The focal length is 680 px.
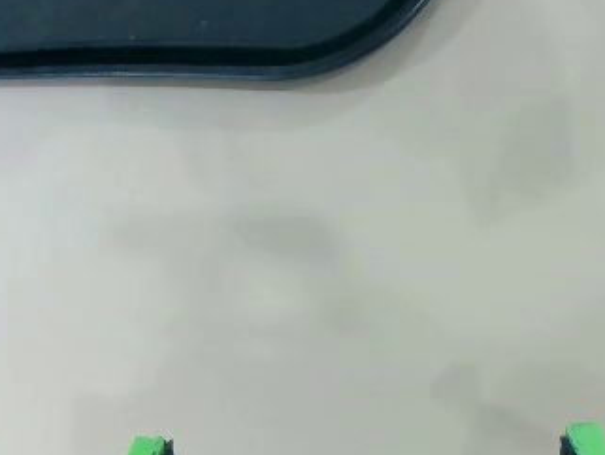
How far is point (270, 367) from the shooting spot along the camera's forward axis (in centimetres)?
23.2

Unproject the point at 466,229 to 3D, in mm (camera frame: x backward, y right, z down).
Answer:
(-212, 52, 0)

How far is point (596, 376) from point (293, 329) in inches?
3.99

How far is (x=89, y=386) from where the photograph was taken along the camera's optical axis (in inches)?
10.09

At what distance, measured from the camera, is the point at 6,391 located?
0.889 feet

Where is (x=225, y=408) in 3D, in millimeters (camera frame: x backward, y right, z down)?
(-237, -28, 64)

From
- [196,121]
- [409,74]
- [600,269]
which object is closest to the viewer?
[600,269]

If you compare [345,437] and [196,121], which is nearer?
[345,437]

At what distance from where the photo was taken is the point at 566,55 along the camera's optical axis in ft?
0.665

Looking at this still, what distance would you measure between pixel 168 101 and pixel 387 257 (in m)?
0.100

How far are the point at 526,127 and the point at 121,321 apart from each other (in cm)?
16.1

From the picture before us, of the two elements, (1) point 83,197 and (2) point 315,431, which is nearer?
(2) point 315,431

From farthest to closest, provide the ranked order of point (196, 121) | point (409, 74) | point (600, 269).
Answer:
point (196, 121) > point (409, 74) > point (600, 269)

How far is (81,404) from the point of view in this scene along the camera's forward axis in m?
0.258

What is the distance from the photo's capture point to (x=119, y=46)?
9.94 inches

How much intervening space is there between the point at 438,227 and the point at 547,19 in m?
0.077

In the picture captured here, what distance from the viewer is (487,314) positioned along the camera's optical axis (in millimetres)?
209

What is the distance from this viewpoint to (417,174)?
0.714 feet

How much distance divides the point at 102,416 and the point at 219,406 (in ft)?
0.173

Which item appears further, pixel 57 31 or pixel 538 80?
pixel 57 31

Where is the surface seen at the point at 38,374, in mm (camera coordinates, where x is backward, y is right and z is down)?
(-265, -110, 59)

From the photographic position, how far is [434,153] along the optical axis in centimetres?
21.6

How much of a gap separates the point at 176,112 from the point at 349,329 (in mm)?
101
